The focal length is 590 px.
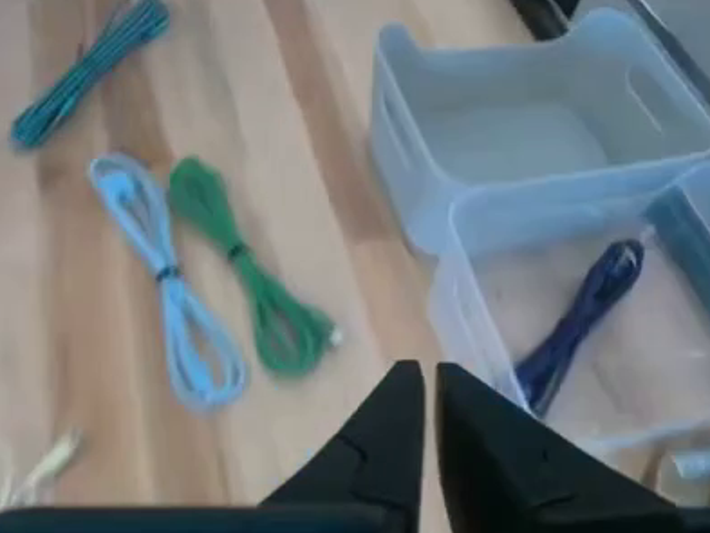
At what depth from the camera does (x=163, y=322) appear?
1.078 feet

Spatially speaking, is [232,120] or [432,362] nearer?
[432,362]

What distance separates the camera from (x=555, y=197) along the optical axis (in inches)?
12.94

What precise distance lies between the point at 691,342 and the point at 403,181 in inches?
8.21

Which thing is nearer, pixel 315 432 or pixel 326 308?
pixel 315 432

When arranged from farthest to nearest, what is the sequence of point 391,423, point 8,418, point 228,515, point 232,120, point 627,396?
1. point 232,120
2. point 627,396
3. point 8,418
4. point 391,423
5. point 228,515

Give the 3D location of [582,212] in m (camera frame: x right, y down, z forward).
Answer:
(0.138, -0.033, 0.353)

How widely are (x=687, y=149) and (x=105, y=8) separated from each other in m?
0.429

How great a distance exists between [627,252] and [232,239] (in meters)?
0.258

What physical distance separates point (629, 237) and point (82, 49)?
0.407 m

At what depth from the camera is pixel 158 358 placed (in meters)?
0.318

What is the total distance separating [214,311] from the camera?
0.336 m

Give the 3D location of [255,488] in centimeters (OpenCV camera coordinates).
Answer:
(-4.9, 11.0, 28.9)

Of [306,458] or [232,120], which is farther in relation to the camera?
[232,120]

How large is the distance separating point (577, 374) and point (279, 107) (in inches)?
10.68

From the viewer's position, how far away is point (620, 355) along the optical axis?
354 mm

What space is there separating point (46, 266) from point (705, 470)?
380 mm

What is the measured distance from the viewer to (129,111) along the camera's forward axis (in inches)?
16.01

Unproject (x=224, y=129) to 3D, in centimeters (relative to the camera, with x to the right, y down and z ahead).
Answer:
(-8.9, -9.4, 41.0)

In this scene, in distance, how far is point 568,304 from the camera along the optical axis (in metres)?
0.368

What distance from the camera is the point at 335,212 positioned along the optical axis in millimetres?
386

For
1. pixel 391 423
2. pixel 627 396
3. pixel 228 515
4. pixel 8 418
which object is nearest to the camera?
pixel 228 515

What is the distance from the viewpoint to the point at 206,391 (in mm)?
310
